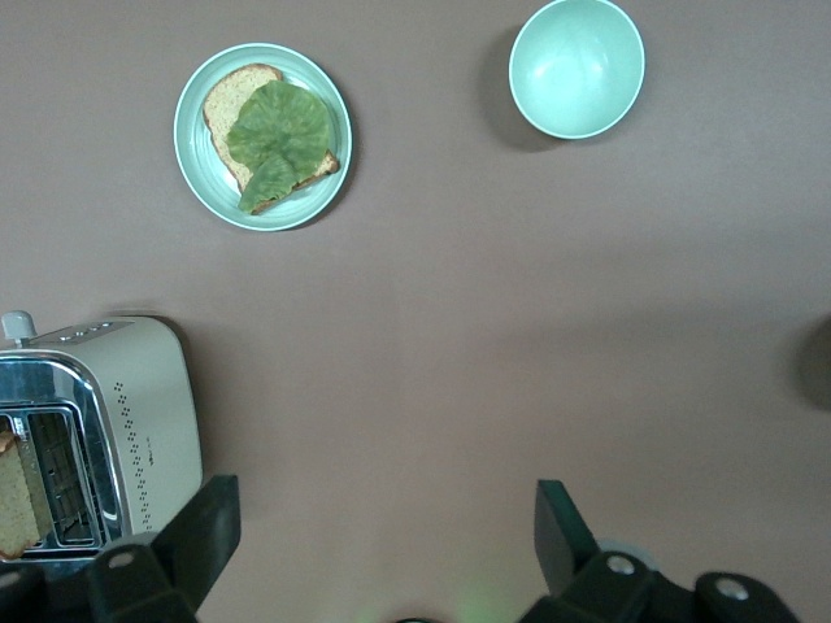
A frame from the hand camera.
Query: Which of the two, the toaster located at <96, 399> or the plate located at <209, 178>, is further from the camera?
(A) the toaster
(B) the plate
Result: (B) the plate
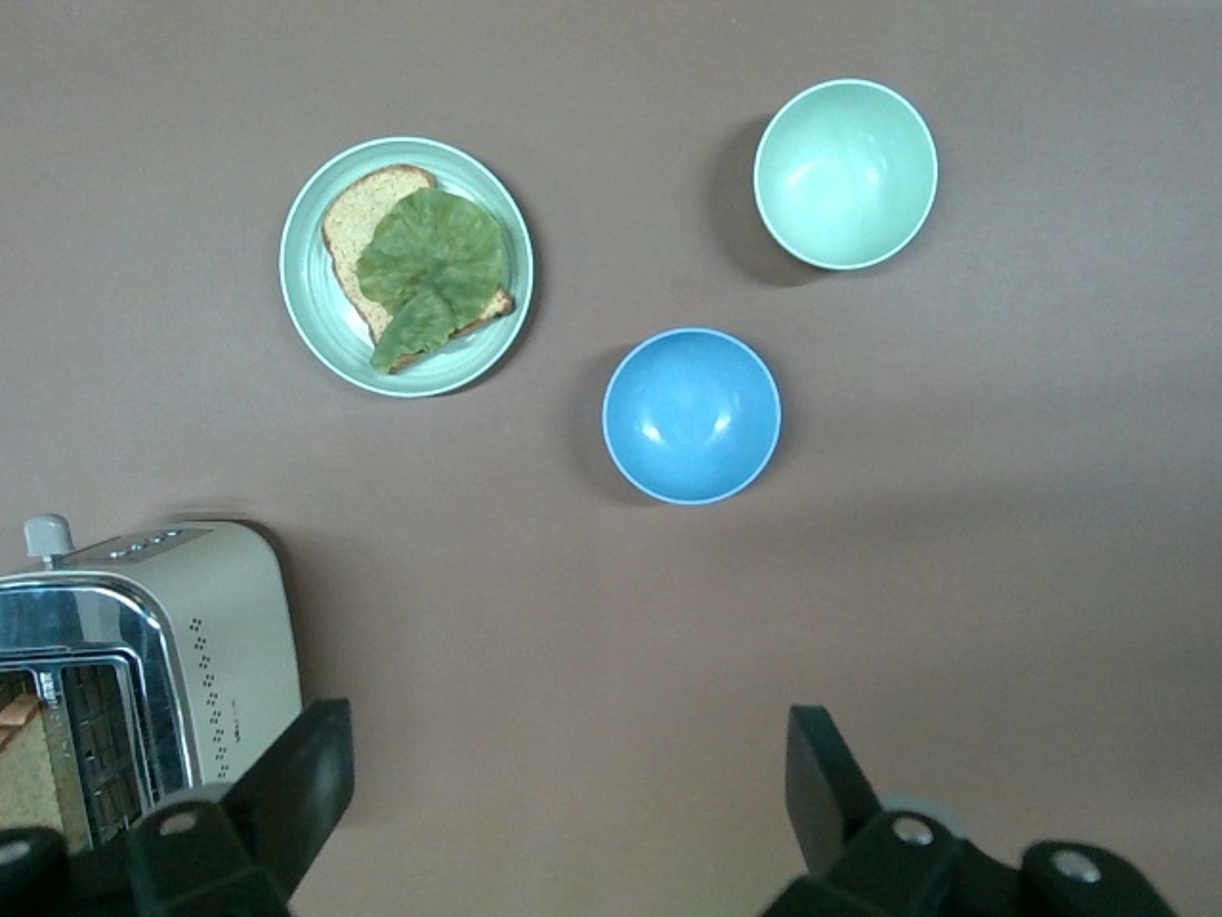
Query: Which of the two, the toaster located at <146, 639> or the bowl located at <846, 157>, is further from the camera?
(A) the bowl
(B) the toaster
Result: (A) the bowl
